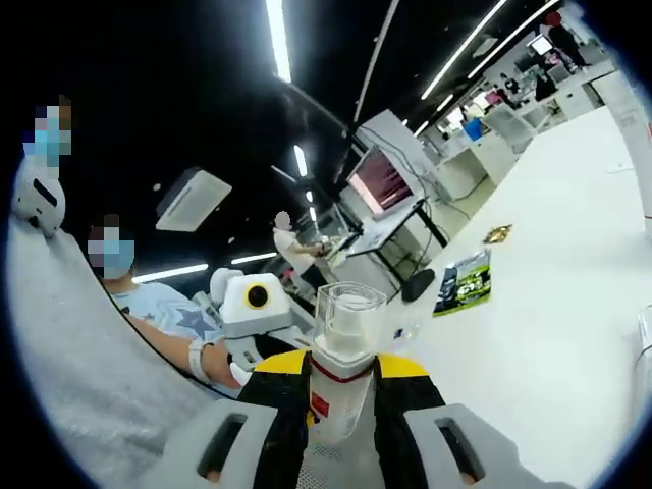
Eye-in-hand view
is the camera less than 4.5 centimeters away from the spot at pixel (341, 326)
(A) Yes (B) No
(B)
Depth ordering question: the spot at pixel (483, 220) in front of the spot at pixel (373, 243) relative to the camera?
(A) Yes (B) No
(A)
Estimate the true distance between the spot at pixel (428, 218) and the spot at pixel (237, 87).
(A) 217.2 centimeters (B) 368.6 centimeters
(A)
Work out how far the spot at pixel (237, 87) is from the camera's viewpoint.
(A) 339.8 centimeters (B) 224.1 centimeters (C) 147.8 centimeters
(C)
